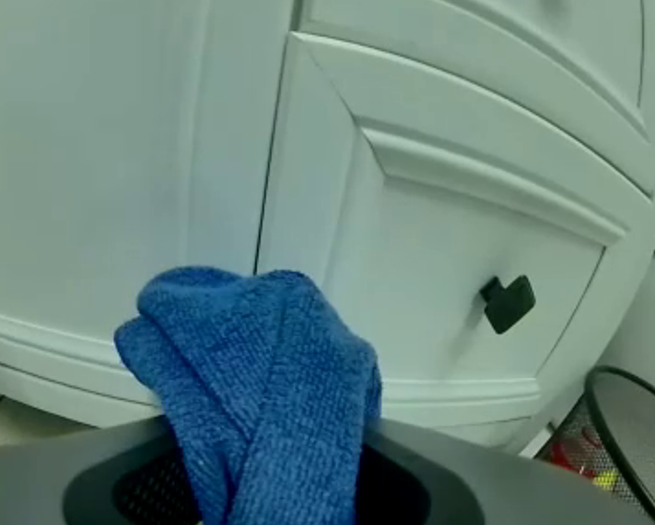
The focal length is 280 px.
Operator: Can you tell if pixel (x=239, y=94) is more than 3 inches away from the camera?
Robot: Yep
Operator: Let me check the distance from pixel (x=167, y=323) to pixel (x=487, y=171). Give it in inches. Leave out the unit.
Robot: 6.1
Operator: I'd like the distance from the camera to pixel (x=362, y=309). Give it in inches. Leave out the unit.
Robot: 5.9
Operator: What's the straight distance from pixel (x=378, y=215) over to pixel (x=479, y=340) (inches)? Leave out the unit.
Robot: 4.7
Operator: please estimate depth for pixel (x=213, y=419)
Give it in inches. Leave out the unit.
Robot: 2.5
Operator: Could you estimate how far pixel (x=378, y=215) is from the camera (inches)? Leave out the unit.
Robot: 5.1
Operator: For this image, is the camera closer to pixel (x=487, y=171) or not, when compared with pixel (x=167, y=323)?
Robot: Nope
